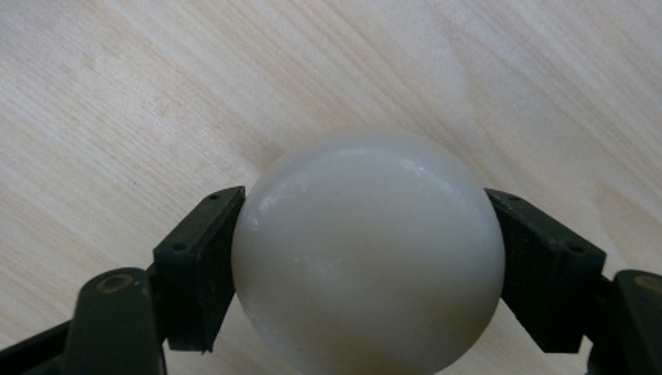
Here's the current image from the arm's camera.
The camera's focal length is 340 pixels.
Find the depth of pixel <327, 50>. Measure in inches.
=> The camera is separated from pixel <327, 50> by 4.6 inches.
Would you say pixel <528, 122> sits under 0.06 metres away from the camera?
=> No
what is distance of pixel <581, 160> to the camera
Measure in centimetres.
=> Measured from the camera, pixel <581, 160> is 12.3 centimetres away.
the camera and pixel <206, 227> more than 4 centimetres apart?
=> Yes
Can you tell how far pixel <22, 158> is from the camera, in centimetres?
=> The z-distance from the camera to pixel <22, 158> is 13.0 centimetres.
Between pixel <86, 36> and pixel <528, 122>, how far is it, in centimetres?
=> Between pixel <528, 122> and pixel <86, 36>, the distance is 16.0 centimetres.
